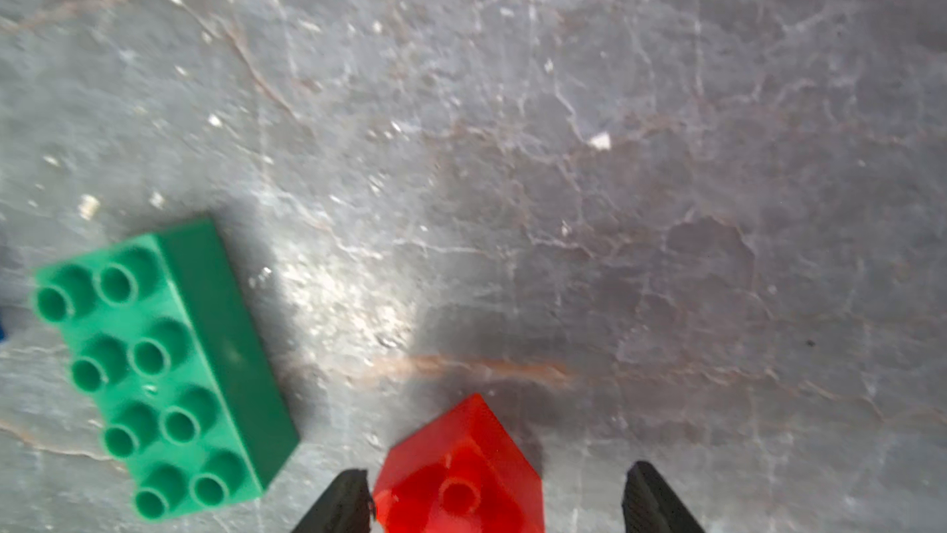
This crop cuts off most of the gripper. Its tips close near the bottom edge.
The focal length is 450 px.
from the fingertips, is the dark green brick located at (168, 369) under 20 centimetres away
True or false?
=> True
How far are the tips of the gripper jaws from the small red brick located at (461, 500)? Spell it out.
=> One centimetre
